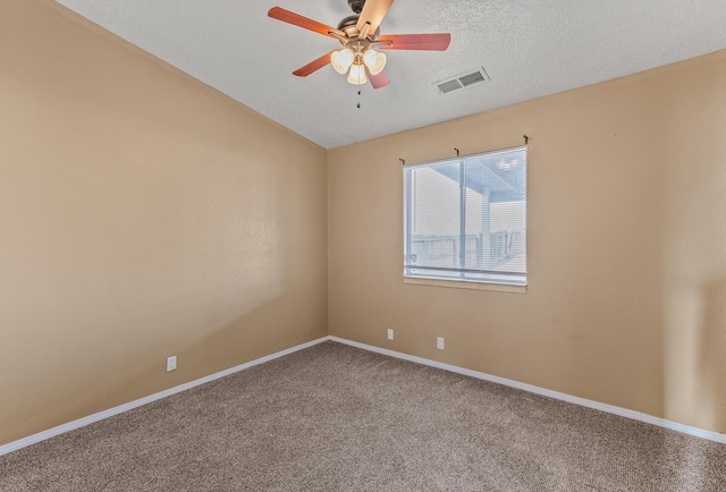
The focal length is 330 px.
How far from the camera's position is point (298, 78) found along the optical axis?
2914mm

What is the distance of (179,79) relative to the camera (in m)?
3.03

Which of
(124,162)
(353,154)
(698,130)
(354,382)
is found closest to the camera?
(698,130)

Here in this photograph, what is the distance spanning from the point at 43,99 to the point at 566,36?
3571mm

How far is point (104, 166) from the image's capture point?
259cm

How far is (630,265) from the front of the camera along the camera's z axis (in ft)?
8.28

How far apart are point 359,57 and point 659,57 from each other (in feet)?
6.96

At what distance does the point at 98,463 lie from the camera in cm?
203

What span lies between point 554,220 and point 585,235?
0.26m

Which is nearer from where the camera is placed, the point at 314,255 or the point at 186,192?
the point at 186,192

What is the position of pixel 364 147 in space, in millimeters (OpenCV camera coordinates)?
(21, -1224, 4137)

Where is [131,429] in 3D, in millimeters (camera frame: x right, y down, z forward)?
(-1683, 1329, 2406)

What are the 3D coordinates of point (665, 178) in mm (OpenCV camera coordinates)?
(2174, -485, 2385)

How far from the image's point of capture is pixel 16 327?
2.21 meters

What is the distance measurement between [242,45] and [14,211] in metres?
1.95

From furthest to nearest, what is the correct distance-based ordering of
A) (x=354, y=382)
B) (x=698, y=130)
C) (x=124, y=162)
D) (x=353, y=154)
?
(x=353, y=154)
(x=354, y=382)
(x=124, y=162)
(x=698, y=130)

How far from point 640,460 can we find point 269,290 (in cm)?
340

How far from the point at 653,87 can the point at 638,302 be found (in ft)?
5.19

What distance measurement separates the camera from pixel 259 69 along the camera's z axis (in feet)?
9.44

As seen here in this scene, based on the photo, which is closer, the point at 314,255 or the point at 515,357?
the point at 515,357

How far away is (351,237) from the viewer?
169 inches

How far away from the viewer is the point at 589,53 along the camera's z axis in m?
2.31

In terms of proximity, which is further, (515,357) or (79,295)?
(515,357)
